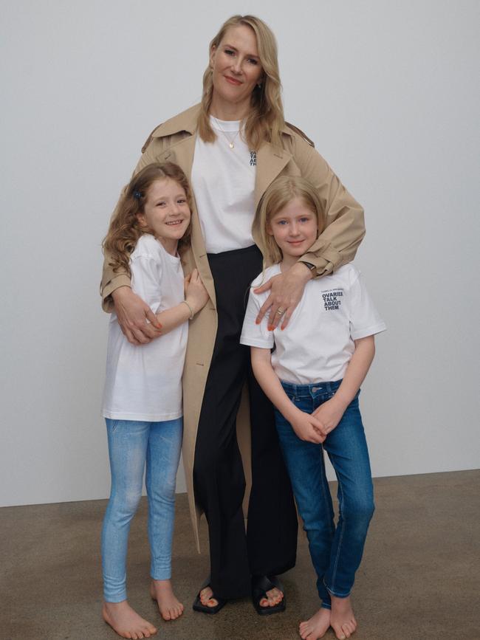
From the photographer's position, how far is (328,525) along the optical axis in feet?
6.75

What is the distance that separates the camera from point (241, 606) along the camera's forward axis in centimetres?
222

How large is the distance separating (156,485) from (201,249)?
2.42 feet

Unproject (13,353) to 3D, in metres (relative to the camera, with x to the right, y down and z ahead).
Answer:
(-1.05, 0.16, 3.24)

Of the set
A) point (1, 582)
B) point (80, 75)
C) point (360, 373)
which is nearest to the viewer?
point (360, 373)

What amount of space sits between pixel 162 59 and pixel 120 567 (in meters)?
2.19

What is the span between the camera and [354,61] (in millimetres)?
3250

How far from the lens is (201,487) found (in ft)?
7.02

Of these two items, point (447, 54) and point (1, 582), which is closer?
point (1, 582)

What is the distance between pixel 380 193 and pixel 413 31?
0.77 m

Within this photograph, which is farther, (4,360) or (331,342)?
(4,360)

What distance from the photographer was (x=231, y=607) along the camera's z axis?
2.21 meters

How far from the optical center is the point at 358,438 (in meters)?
1.98

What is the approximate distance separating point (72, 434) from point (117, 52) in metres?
1.77

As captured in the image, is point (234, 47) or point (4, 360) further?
point (4, 360)

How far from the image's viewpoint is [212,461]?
210 cm

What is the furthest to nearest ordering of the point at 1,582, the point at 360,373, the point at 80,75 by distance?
the point at 80,75 > the point at 1,582 > the point at 360,373

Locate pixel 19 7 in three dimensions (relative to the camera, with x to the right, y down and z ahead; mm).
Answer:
(-969, -1377, 3074)

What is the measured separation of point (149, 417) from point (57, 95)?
1.76 metres

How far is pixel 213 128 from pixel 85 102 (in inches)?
46.4

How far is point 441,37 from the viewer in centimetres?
330

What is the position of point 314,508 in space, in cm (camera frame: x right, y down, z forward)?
(22, 55, 204)

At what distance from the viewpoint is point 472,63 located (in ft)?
11.0
